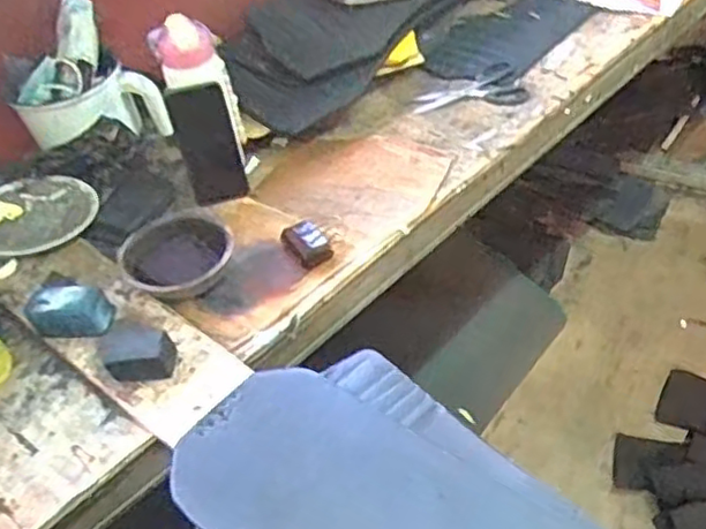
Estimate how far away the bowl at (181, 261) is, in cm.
94.9
